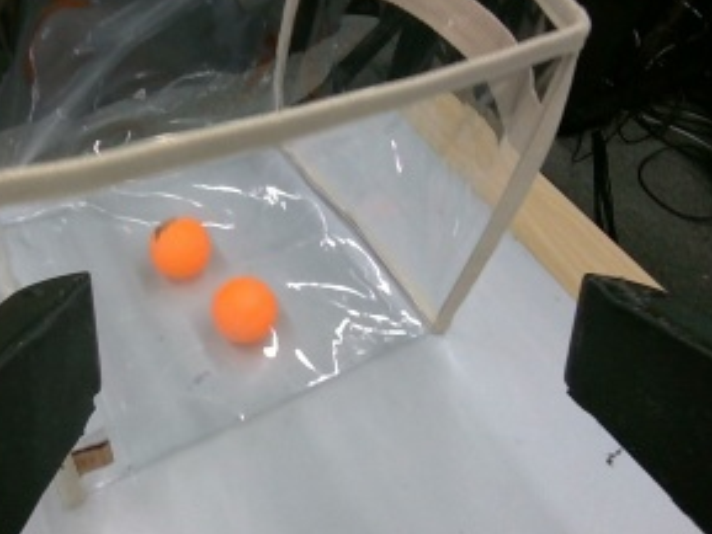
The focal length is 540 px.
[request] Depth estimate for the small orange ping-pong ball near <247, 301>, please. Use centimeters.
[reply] About 32.7 cm.
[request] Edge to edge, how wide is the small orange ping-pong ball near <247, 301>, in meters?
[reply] About 0.040 m.
